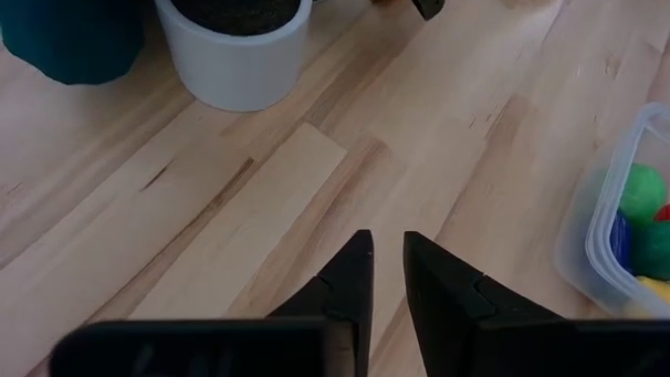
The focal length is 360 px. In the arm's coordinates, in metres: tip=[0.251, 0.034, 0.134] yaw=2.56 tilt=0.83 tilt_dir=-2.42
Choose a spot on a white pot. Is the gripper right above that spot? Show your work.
White pot: at (239, 70)
Where the gripper would land: (311, 308)
Offset right in the picture ≈ -0.062 m
Offset up in the picture ≈ 0.133 m
Picture right, in the arm's axes = (cos(yaw), sin(yaw)) = (cos(2.56), sin(2.56)) = (-0.836, 0.549)
Picture up, in the arm's axes = (-sin(yaw), cos(yaw)) = (-0.549, -0.836)
Move = offset right × picture right + offset up × picture up = -0.062 × (-0.836, 0.549) + 0.133 × (-0.549, -0.836) = (-0.021, -0.145) m
Goal = tip + move = (0.251, 0.034) + (-0.021, -0.145) = (0.230, -0.111) m
Length of the move = √((-0.021)² + (-0.145)²) = 0.147 m
Lined up (within 0.02 m)? 0.147 ≥ 0.02, so no
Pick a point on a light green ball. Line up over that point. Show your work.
Light green ball: at (642, 201)
Where the gripper would land: (311, 308)
Offset right in the picture ≈ 0.255 m
Offset up in the picture ≈ 0.082 m
Picture right, in the arm's axes = (cos(yaw), sin(yaw)) = (cos(2.56), sin(2.56)) = (-0.836, 0.549)
Picture up, in the arm's axes = (-sin(yaw), cos(yaw)) = (-0.549, -0.836)
Move = offset right × picture right + offset up × picture up = 0.255 × (-0.836, 0.549) + 0.082 × (-0.549, -0.836) = (-0.258, 0.071) m
Goal = tip + move = (0.251, 0.034) + (-0.258, 0.071) = (-0.007, 0.105) m
Length of the move = √((-0.258)² + 0.071²) = 0.268 m
Already lined up (within 0.02 m)? 0.268 ≥ 0.02, so no
